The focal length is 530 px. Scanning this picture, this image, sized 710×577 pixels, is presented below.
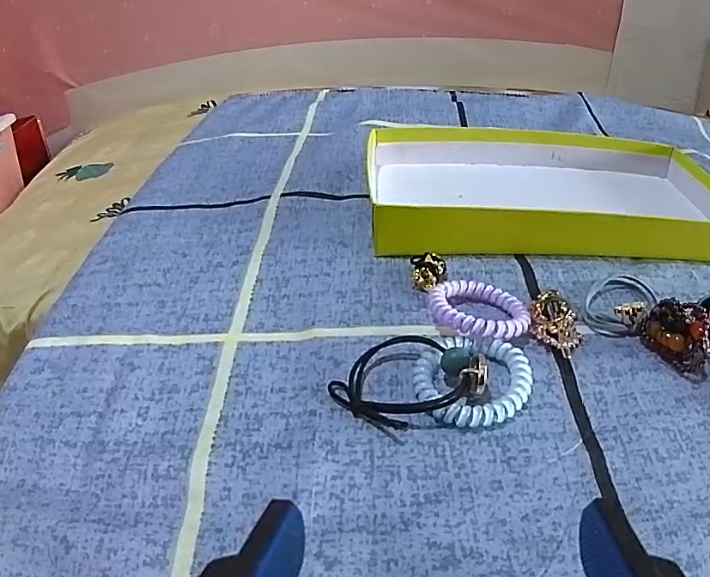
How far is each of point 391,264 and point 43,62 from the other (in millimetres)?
1772

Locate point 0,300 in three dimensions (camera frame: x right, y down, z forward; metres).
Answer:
(-0.642, -0.006, 0.795)

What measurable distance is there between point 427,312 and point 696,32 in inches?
63.01

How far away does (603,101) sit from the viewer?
0.587m

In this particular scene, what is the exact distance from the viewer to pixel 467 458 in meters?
0.195

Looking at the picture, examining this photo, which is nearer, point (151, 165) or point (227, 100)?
point (227, 100)

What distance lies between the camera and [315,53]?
1456 mm

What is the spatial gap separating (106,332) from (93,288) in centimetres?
5.4

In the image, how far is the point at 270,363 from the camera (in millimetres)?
249

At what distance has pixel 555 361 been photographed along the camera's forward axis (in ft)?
0.773

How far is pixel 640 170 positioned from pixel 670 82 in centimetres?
128.3

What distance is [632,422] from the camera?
20.2 centimetres

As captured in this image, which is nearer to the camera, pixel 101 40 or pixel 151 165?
pixel 151 165

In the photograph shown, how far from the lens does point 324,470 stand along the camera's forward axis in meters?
0.195

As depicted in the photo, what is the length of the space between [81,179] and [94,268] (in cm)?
103.1

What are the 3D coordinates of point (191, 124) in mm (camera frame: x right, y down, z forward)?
(-468, -468, 1399)

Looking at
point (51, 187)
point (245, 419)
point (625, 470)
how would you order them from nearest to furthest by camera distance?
point (625, 470) → point (245, 419) → point (51, 187)

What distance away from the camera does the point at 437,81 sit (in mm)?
1479

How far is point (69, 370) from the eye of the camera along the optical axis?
0.829ft

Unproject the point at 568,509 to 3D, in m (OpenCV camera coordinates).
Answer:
(0.078, 0.081, 0.170)

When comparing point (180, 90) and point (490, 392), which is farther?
point (180, 90)

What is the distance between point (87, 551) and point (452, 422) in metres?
0.159

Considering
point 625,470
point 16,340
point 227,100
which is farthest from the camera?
point 16,340
